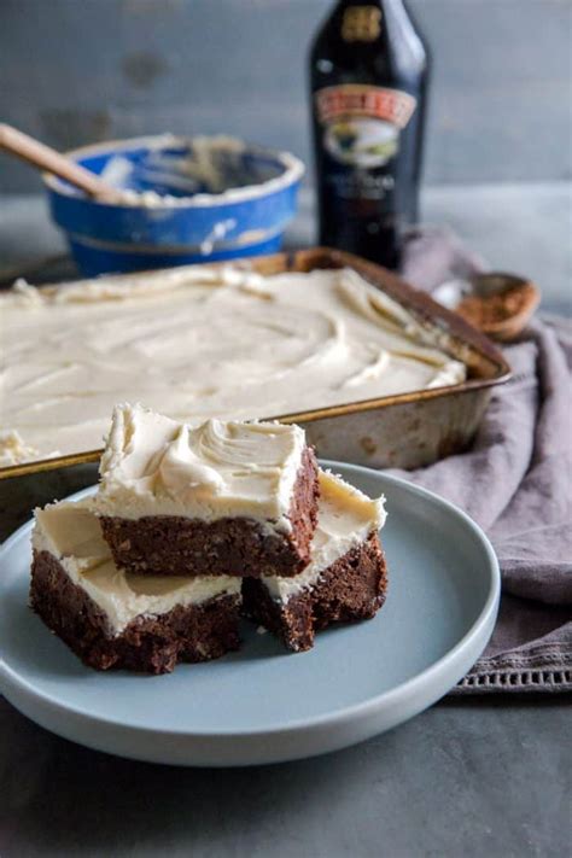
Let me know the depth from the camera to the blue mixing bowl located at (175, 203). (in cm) Approx. 122 cm.
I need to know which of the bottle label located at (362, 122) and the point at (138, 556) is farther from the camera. The bottle label located at (362, 122).
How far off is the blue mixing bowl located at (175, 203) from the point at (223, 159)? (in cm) Approx. 19 cm.
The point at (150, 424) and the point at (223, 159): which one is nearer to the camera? The point at (150, 424).
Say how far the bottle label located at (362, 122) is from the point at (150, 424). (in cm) Approx. 49 cm.
